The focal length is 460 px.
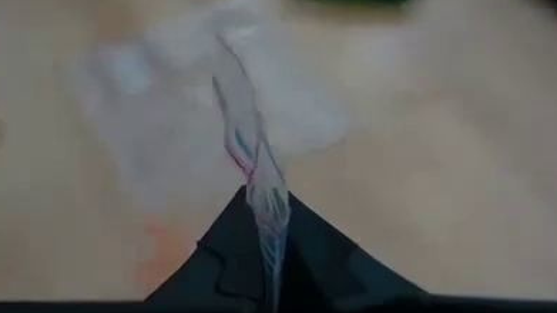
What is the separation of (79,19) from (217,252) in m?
0.352

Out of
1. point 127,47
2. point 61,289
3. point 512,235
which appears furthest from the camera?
point 127,47

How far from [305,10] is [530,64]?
19.0cm

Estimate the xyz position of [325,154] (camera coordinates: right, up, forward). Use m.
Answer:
(0.031, 0.002, 0.327)

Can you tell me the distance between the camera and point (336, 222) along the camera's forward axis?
302 millimetres

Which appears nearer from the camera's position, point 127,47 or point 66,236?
point 66,236

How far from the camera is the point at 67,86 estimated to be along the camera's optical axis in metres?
0.323

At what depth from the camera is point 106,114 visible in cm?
31.5

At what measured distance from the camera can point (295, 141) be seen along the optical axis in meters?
0.329

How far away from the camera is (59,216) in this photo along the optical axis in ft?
0.892

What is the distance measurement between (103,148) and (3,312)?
0.937ft

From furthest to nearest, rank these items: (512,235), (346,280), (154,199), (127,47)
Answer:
1. (127,47)
2. (512,235)
3. (154,199)
4. (346,280)

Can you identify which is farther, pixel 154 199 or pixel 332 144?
pixel 332 144

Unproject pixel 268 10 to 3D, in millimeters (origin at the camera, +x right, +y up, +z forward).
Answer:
(-9, 127, 395)

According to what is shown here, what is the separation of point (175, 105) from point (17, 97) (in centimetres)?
11.6

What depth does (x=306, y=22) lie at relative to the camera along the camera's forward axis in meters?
0.394

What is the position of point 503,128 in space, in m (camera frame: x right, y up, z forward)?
(0.164, 0.021, 0.365)

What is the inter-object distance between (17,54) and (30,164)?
0.338 ft

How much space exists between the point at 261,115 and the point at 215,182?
2.54 inches

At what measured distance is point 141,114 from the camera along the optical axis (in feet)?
1.048

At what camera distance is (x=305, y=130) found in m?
0.335

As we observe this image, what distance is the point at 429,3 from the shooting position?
1.413 ft

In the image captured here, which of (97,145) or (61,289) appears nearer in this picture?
(61,289)
